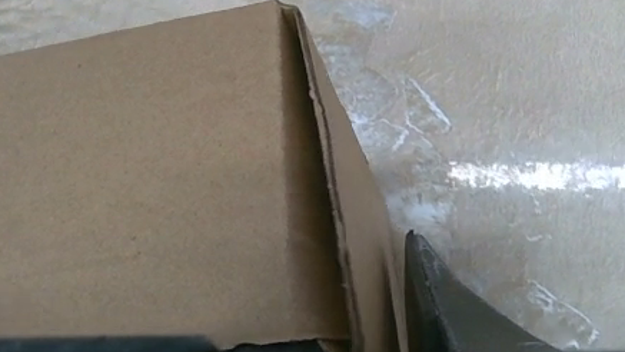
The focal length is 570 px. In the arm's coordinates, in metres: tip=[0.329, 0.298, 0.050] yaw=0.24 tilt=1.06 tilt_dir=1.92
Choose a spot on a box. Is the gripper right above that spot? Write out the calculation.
Box: at (163, 178)
Spot straight below the gripper: (380, 246)
Gap right in the image ≈ -0.020 m
Gap up in the image ≈ 0.007 m
Image right, in the arm's axes = (cos(yaw), sin(yaw)) = (cos(0.24), sin(0.24)) = (0.971, 0.238)
Image up, in the arm's axes = (-sin(yaw), cos(yaw)) = (-0.238, 0.971)
Move = gap right · image right + gap up · image up = -0.020 · (0.971, 0.238) + 0.007 · (-0.238, 0.971) = (-0.021, 0.002) m
Target = tip + move = (0.329, 0.298) + (-0.021, 0.002) = (0.308, 0.300) m
Distance to move = √((-0.021)² + 0.002²) = 0.021 m
Lined up (within 0.02 m)? 0.021 ≥ 0.02, so no
